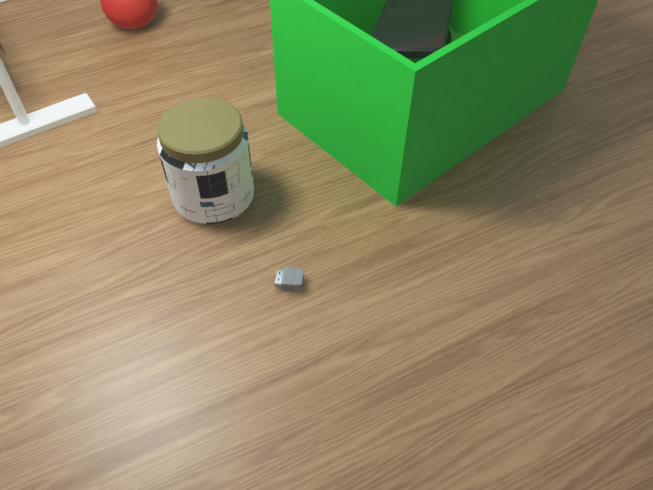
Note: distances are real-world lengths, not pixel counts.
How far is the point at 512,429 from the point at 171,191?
0.39 m

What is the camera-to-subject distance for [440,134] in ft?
2.06

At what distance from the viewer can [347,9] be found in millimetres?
710

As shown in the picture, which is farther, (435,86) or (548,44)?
(548,44)

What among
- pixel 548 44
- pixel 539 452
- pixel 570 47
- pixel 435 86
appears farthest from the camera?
pixel 570 47

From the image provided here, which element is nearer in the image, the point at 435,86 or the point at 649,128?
the point at 435,86

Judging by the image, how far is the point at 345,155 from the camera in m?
0.68

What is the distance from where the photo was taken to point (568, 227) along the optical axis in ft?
2.11

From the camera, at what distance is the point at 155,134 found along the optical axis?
72.5 cm

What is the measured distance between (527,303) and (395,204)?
0.548 ft

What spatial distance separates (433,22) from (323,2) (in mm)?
124

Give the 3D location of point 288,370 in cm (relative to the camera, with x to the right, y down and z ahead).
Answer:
(-3.3, 10.9, 53.8)

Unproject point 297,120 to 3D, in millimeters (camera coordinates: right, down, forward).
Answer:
(-34, -145, 720)

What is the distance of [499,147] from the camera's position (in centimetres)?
71.6

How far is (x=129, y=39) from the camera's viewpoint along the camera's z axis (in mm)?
844

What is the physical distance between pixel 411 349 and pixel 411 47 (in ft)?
0.94

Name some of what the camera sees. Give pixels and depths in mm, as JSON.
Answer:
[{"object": "jar", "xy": [206, 159], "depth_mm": 569}, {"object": "phone", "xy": [414, 23], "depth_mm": 643}, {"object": "plug", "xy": [289, 279], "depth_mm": 582}]

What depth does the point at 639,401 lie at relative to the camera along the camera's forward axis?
1.720 feet
